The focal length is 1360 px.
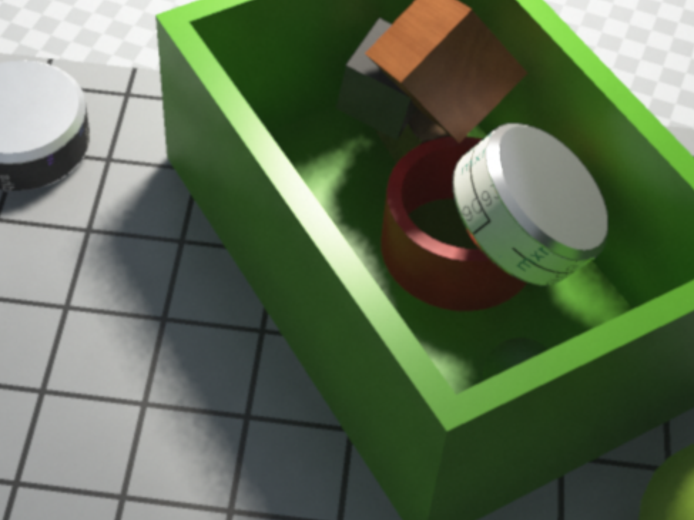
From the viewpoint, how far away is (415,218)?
2.704 feet

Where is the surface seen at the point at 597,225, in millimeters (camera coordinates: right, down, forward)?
(133, -18, 726)

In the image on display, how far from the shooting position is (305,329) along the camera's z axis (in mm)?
729

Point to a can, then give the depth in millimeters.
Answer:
[17, 126], 810 millimeters

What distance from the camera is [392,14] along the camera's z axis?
83.9 centimetres

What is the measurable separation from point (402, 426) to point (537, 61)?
9.65 inches

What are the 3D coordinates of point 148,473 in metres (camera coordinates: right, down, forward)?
(-0.104, 0.113, 0.715)

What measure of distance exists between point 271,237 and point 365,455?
0.411 ft

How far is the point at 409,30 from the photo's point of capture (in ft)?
2.459

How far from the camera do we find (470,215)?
70.6cm

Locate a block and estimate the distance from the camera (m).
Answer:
[446,61], 0.728 m

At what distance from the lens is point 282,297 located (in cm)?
74.3

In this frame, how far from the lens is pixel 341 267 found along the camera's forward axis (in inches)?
25.72

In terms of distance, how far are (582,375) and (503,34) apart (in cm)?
24.8

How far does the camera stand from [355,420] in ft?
2.338
